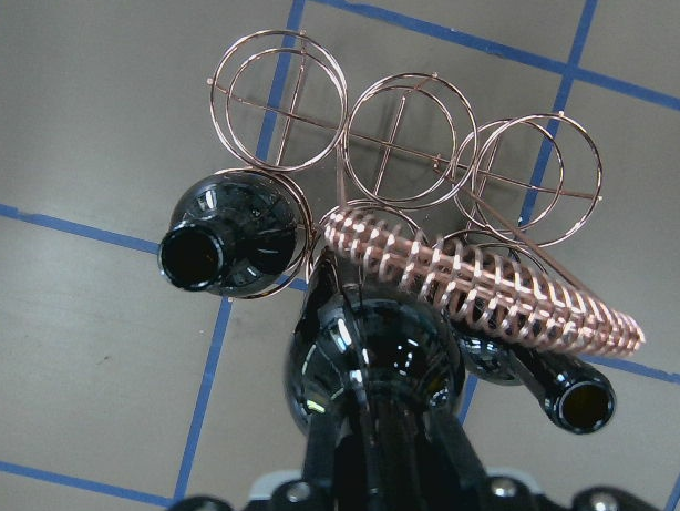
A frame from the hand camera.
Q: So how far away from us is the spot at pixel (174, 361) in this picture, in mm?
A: About 469 millimetres from the camera.
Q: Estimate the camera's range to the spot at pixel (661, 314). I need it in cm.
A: Close to 47.3 centimetres.
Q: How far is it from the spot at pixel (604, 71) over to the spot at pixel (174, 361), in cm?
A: They're about 45.7 centimetres apart.
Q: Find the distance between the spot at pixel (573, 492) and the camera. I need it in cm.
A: I'd say 50.2 centimetres.
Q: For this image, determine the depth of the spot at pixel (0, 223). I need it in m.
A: The depth is 0.443 metres.
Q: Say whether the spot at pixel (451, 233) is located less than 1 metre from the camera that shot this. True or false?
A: True.
